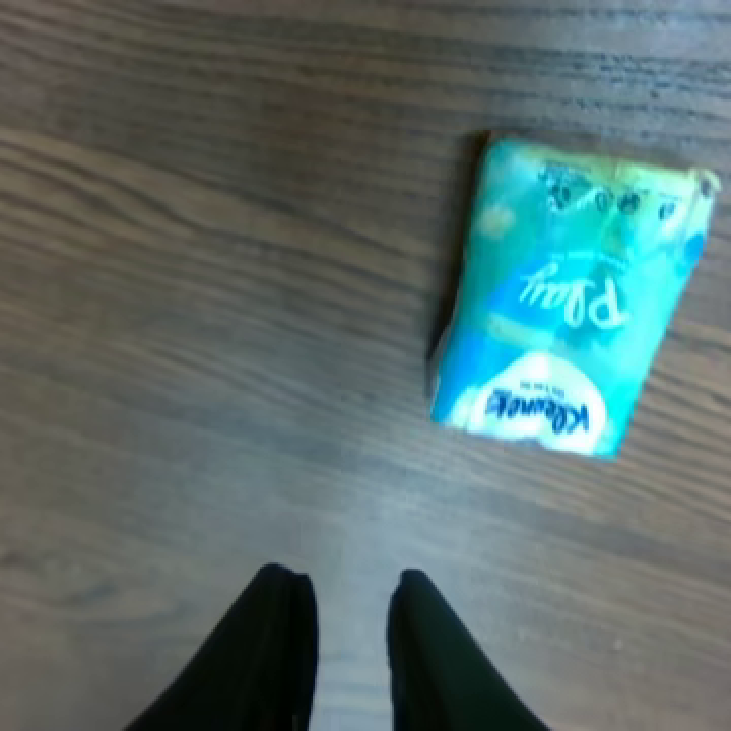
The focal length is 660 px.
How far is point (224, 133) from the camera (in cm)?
17.6
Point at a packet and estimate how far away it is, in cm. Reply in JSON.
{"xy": [587, 230], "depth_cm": 14.7}
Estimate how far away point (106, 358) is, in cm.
21.2
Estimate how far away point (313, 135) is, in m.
0.173
